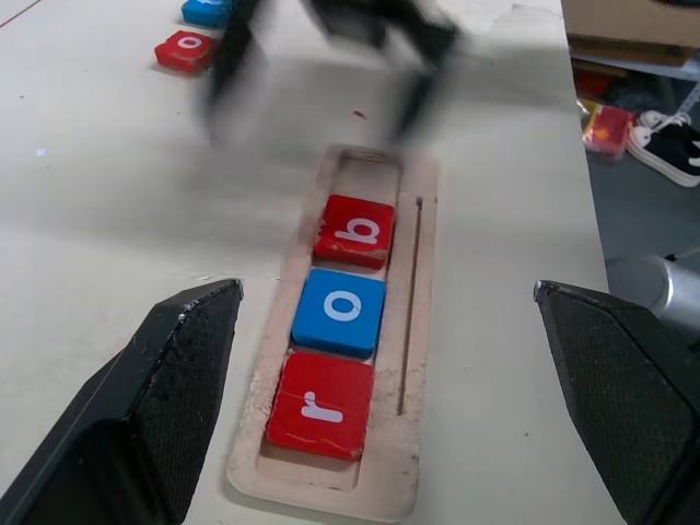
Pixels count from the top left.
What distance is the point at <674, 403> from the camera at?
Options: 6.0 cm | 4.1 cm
6.0 cm
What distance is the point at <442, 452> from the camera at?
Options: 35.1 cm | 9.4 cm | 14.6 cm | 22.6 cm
14.6 cm
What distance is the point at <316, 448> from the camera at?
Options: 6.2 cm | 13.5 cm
13.5 cm
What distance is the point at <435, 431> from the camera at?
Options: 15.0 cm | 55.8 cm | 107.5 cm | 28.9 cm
15.0 cm
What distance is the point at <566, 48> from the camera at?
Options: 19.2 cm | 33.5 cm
33.5 cm
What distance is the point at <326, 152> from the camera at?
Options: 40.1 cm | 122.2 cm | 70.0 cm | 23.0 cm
23.0 cm
